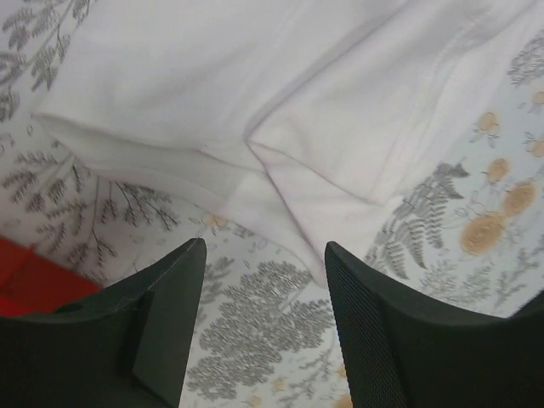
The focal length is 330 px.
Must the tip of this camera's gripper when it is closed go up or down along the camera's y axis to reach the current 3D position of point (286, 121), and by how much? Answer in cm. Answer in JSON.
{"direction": "up", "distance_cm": 7.3}

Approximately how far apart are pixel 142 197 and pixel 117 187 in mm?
16

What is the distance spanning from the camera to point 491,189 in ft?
0.87

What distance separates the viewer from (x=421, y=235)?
0.27 m

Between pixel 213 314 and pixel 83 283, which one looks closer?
pixel 83 283

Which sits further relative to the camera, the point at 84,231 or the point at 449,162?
the point at 449,162

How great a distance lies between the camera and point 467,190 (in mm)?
262

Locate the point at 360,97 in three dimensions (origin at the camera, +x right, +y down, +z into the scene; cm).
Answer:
(6.2, -7.2, 21.7)

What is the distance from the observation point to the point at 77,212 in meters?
0.21

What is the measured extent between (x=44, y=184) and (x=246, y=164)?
4.92 inches

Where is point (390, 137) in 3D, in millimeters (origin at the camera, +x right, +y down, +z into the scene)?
(87, -49, 231)

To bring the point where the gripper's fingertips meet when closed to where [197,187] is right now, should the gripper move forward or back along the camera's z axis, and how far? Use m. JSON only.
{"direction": "forward", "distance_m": 0.072}

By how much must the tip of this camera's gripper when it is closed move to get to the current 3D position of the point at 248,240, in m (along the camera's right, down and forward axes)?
(-0.011, 0.006, 0.094)

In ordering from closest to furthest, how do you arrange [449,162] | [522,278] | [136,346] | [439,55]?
[136,346] → [439,55] → [449,162] → [522,278]

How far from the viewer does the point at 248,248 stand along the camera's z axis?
246 mm

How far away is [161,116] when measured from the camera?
0.655 ft

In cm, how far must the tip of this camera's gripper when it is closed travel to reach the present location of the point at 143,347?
7.7

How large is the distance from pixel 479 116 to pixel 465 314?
0.727ft

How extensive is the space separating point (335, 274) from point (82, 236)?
0.578 feet

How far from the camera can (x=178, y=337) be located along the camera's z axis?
0.11 metres

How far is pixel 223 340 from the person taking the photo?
277 mm

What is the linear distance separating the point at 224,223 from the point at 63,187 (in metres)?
0.10

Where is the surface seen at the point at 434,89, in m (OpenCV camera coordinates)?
(0.115, -0.079, 0.224)

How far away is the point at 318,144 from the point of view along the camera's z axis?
0.22 meters

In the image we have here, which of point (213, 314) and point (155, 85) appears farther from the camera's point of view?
point (213, 314)

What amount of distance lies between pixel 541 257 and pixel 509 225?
0.200ft

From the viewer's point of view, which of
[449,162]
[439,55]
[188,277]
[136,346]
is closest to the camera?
[136,346]
